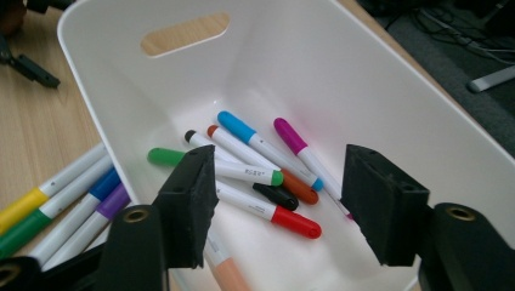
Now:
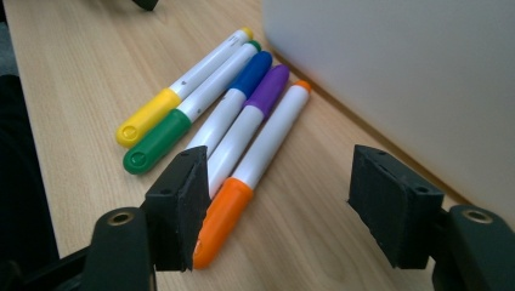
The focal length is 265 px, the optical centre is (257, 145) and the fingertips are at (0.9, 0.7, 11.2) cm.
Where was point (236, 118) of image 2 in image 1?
[84, 221]
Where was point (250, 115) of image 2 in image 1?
[96, 220]
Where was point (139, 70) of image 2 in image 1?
[27, 155]
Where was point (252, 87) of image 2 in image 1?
[106, 193]
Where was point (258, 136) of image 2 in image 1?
[95, 239]
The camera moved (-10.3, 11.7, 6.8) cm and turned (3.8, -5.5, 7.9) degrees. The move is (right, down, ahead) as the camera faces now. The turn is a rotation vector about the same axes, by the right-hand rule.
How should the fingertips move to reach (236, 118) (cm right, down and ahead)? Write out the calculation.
In image 1: (84, 221)
Lens distortion: small
Without the rotation = (84, 221) rotated by (-3.8, 5.5, -7.9) degrees = (127, 257)
Disparity in y = 257 - 118 = 139 px
Pixels from centre = 257 - 145 = 112 px
Depth = (focal length * move down - pixels from centre * move ahead) / disparity = (265 * 11.7 - 112 * 6.8) / 139 = (3100.5 - 761.6) / 139 = 2338.9 / 139 = 16.8 cm
Right of the camera = (x - centre x) * depth / focal length = (236 - 257) * 16.8 / 265 = -1.3 cm
Down from the camera = (y - centre y) * depth / focal length = (118 - 145) * 16.8 / 265 = -1.7 cm
From the fingertips = (right, down, depth) - fingertips = (-1.3, -1.7, 16.8) - (0.9, 0.7, 11.2) = (-2.2, -2.4, 5.6) cm
Between the fingers? no
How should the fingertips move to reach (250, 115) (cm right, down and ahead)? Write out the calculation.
In image 1: (96, 220)
Lens distortion: small
Without the rotation = (96, 220) rotated by (-3.8, 5.5, -7.9) degrees = (138, 254)
Disparity in y = 254 - 115 = 139 px
Pixels from centre = 254 - 145 = 109 px
Depth = (focal length * move down - pixels from centre * move ahead) / disparity = (265 * 11.7 - 109 * 6.8) / 139 = (3100.5 - 741.2) / 139 = 2359.3 / 139 = 17.0 cm
Right of the camera = (x - centre x) * depth / focal length = (250 - 257) * 17.0 / 265 = -0.4 cm
Down from the camera = (y - centre y) * depth / focal length = (115 - 145) * 17.0 / 265 = -1.9 cm
From the fingertips = (right, down, depth) - fingertips = (-0.4, -1.9, 17.0) - (0.9, 0.7, 11.2) = (-1.3, -2.6, 5.8) cm
Between the fingers? no
